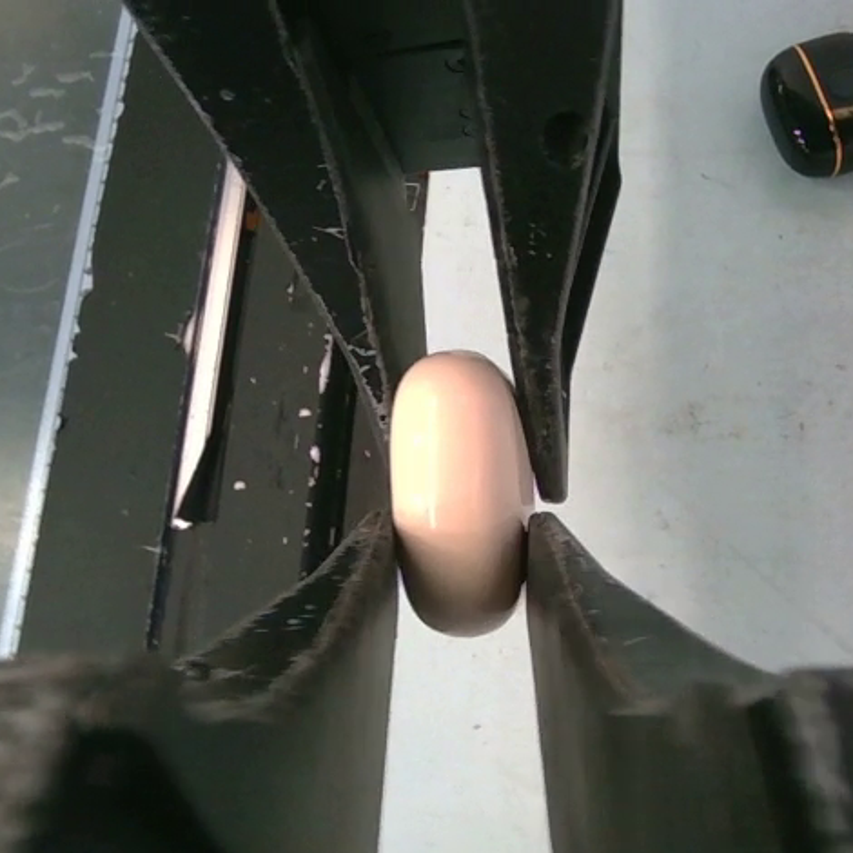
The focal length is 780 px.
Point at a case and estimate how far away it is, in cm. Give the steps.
Location: (458, 465)
Endpoints: (458, 350), (467, 635)
Span in pixels = √((467 − 458)² + (635 − 350)²) = 285 px
Actual span ≈ 5.0 cm
Distance = focal length × actual span ÷ span in pixels = 780 × 5.0 ÷ 285 = 13.7 cm
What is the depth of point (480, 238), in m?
0.32
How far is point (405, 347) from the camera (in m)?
0.17
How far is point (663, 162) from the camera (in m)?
0.31
